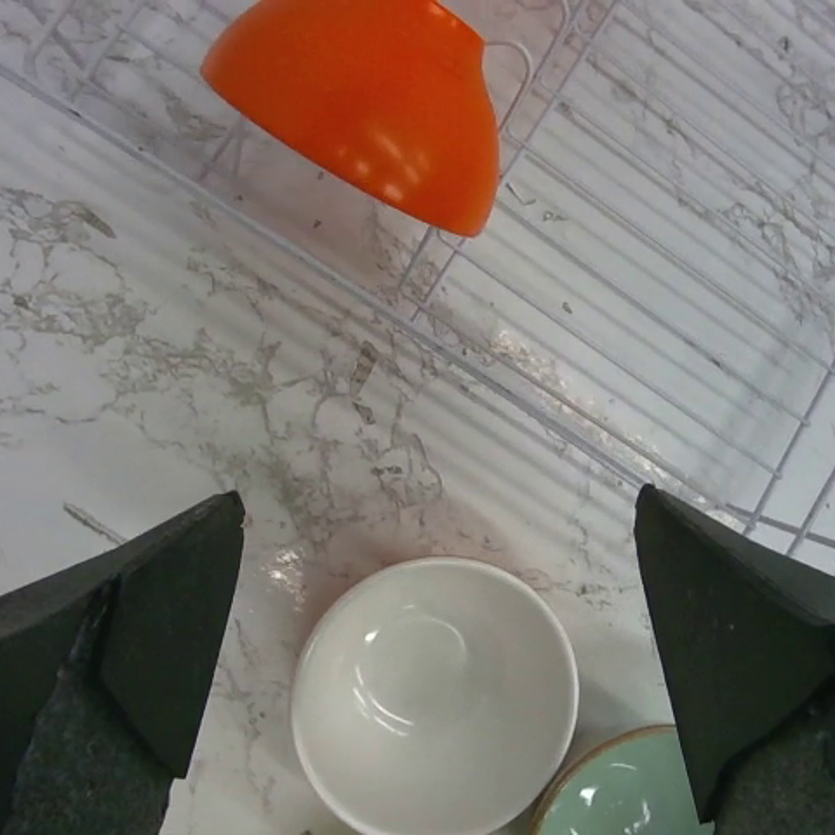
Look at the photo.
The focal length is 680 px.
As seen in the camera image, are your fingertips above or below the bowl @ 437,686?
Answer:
The fingertips appear above the bowl @ 437,686 in the camera image.
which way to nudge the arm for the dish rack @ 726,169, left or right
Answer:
For the dish rack @ 726,169, it's right.
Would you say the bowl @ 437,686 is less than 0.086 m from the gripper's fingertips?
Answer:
No
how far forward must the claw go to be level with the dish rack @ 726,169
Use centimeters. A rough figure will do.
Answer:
Close to 25 cm.
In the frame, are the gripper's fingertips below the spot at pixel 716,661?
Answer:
No.
